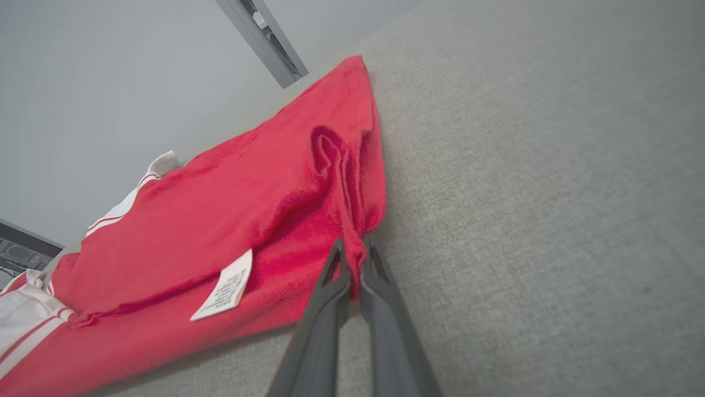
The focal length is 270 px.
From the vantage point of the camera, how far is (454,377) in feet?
0.288

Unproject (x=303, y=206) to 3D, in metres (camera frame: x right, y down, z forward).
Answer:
(-0.027, 0.004, 0.155)

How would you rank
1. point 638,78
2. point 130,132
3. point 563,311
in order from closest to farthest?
1. point 563,311
2. point 638,78
3. point 130,132

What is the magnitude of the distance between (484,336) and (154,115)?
77.6cm

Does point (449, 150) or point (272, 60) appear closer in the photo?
point (449, 150)

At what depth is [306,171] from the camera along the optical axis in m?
0.156

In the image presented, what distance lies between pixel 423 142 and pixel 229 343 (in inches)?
5.75

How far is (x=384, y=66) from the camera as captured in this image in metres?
0.236

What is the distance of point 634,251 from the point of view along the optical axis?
0.082 meters

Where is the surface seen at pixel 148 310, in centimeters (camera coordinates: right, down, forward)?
(-12.5, 6.8, 16.4)

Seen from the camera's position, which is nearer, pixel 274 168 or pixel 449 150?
pixel 449 150

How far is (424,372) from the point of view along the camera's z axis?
0.052 metres

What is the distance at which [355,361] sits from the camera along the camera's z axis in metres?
0.104

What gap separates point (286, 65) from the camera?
59.7 centimetres

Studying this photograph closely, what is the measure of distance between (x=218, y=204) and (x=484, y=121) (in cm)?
17.8

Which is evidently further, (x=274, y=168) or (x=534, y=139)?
(x=274, y=168)

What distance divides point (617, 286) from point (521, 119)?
83mm

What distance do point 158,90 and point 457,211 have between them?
709 mm

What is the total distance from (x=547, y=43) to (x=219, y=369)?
0.827ft

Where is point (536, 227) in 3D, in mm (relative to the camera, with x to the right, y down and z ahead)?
(68, 11, 100)

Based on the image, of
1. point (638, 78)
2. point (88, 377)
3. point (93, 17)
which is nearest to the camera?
point (638, 78)

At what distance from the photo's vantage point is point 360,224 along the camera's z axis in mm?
124

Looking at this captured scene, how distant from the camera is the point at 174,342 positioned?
0.137 meters
